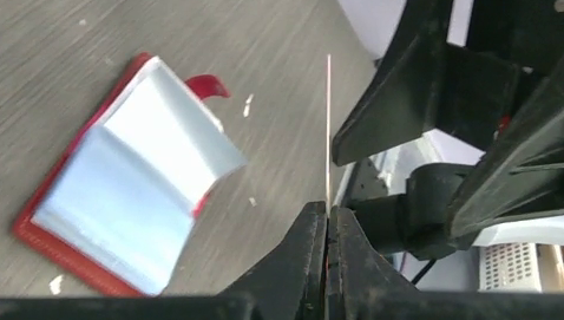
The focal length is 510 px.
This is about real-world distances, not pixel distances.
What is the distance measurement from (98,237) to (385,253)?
0.315 metres

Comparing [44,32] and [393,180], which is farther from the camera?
[393,180]

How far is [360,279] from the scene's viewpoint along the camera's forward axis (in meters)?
0.086

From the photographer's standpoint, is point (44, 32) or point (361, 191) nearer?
point (44, 32)

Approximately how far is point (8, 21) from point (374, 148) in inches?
9.02

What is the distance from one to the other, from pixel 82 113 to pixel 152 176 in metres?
0.060

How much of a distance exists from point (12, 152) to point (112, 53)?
105mm

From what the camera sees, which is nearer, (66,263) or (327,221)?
(327,221)

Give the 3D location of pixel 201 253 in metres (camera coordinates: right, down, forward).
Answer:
(-0.060, 0.070, 0.393)

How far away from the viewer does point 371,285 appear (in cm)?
8.4

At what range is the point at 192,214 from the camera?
0.379 meters

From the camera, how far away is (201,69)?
0.439m

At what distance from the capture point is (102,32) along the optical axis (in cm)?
36.7

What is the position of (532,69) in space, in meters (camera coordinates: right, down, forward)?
(0.116, -0.042, 0.223)

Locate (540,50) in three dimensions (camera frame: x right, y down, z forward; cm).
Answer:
(11.7, -5.0, 21.8)

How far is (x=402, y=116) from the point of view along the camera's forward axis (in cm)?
26.1

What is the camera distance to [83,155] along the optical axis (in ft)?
1.047

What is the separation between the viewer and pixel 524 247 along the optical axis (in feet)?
2.607

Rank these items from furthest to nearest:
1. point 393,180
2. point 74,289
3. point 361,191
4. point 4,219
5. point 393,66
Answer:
point 393,180 → point 361,191 → point 74,289 → point 4,219 → point 393,66

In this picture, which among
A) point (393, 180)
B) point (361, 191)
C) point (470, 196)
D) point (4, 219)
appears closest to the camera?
point (470, 196)

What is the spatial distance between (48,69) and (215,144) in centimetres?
11.9

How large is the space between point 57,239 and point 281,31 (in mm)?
338

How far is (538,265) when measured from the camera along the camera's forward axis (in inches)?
30.19
